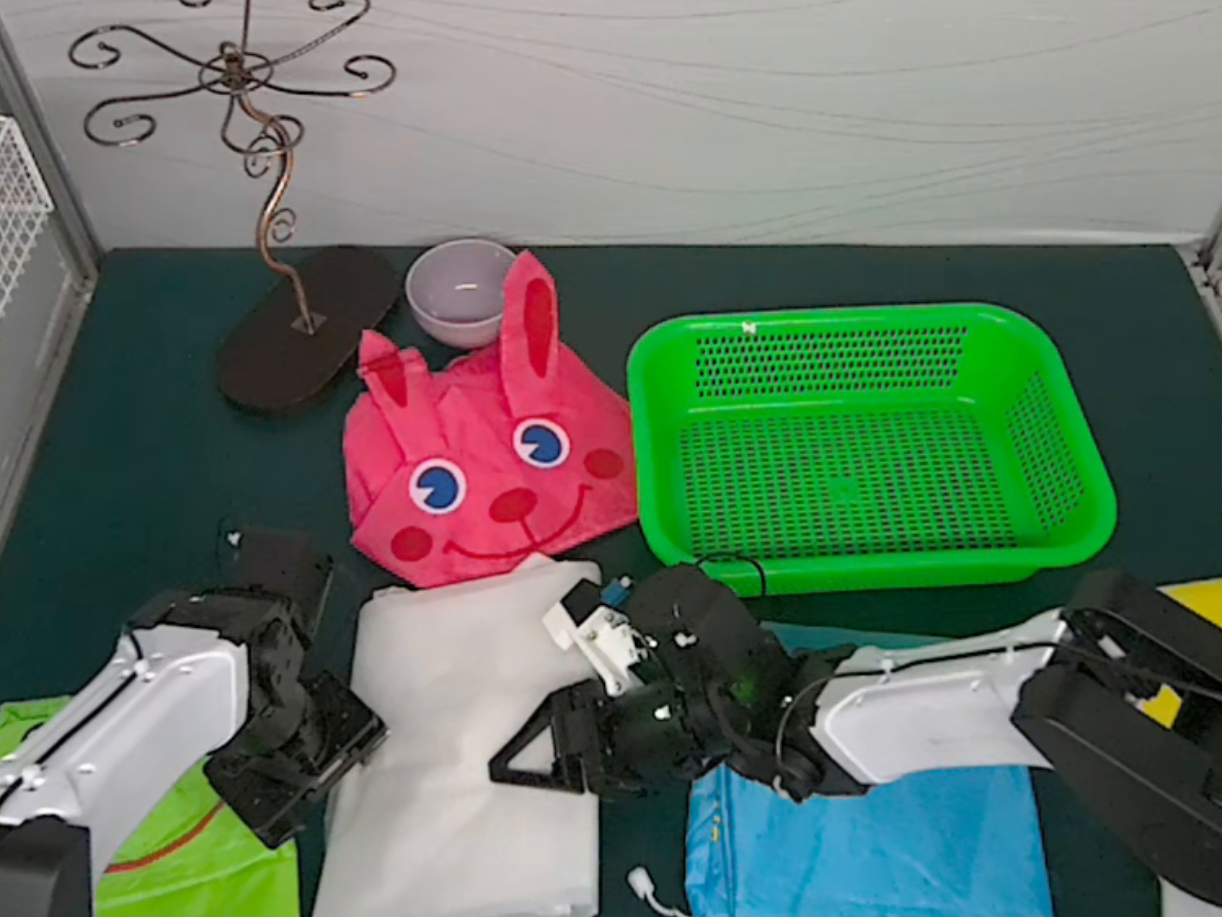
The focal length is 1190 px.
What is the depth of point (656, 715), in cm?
77.8
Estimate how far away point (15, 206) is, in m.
0.785
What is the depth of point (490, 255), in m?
1.169
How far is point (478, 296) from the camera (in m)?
1.161
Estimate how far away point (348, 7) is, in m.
0.965
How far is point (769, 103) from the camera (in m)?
1.147
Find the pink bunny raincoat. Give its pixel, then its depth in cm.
(469, 454), 105.4 cm
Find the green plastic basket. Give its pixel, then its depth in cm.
(865, 441), 108.8 cm
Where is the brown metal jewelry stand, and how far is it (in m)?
(322, 309), 1.163 m
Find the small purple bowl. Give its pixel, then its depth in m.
(454, 278), 1.145 m
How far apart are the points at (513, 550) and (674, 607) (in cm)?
31.0
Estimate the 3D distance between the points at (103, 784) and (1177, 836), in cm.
44.7
